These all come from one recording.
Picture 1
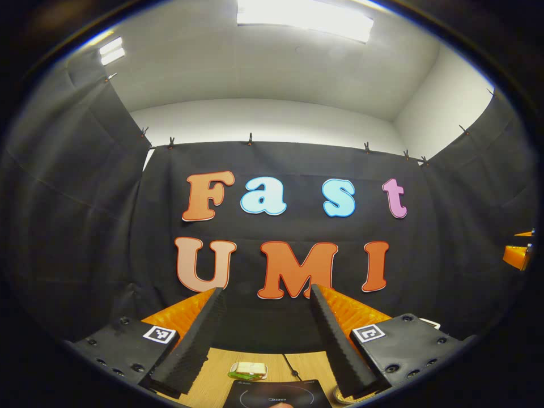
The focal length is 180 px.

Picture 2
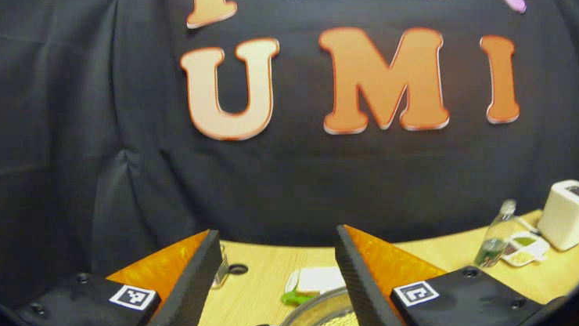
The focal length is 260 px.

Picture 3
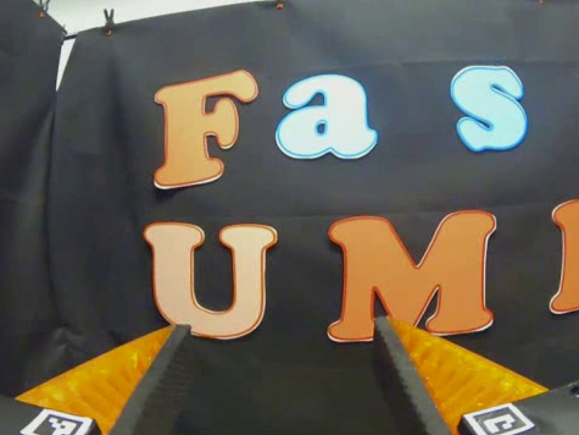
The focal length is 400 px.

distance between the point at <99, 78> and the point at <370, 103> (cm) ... 79.7
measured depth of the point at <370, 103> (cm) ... 85.2
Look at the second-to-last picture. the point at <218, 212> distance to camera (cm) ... 81.8
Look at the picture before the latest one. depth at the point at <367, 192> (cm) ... 69.9
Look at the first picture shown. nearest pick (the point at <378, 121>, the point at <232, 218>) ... point at <232, 218>
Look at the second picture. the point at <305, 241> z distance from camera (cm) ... 78.7
